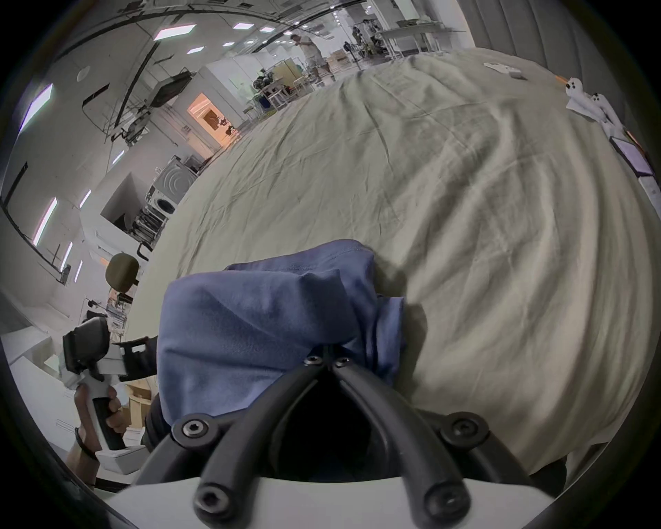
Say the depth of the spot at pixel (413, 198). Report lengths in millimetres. 140 millimetres.
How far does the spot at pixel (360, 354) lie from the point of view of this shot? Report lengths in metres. 0.10 metres.
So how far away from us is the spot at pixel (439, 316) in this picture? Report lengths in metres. 0.10 metres.
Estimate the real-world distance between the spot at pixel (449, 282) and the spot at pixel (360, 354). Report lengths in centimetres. 7 centimetres.
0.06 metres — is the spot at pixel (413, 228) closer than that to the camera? No.
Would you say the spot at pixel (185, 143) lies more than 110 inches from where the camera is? Yes.
